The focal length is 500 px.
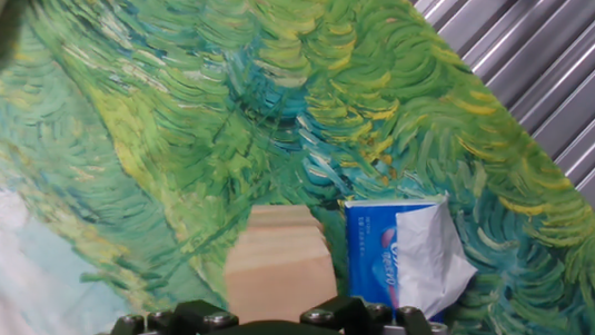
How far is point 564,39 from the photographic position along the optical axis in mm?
586

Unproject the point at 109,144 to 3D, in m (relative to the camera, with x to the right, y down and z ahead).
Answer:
(-0.209, -0.026, 0.551)

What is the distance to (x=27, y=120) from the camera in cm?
54.3

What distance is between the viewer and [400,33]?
1.865ft

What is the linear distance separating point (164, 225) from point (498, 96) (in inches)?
15.98

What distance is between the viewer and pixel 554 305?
1.941ft

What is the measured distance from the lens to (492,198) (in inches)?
22.93

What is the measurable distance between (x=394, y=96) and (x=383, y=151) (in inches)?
2.51

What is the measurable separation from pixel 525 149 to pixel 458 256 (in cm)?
14.3

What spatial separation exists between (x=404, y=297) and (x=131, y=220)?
0.307 metres

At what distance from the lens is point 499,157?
22.88 inches

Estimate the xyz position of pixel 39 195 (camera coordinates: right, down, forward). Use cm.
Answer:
(-28.5, 3.1, 54.7)

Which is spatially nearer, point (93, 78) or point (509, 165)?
point (93, 78)

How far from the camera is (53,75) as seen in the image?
0.542 metres

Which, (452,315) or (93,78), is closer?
(93,78)

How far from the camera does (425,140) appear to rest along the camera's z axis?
0.574 m

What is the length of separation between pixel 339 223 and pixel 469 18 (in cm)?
27.4

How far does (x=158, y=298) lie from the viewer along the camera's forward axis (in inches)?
22.14

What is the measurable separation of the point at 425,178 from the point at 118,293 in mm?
369

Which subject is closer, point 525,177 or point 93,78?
point 93,78

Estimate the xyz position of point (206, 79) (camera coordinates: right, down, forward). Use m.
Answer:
(-0.102, -0.098, 0.556)
